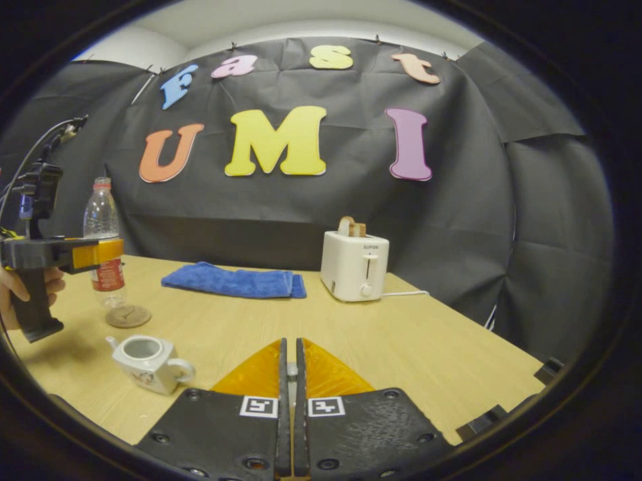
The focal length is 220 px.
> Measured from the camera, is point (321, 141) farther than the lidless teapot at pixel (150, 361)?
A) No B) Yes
B
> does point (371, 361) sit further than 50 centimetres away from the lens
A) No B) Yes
A
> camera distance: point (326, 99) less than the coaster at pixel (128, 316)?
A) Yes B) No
B
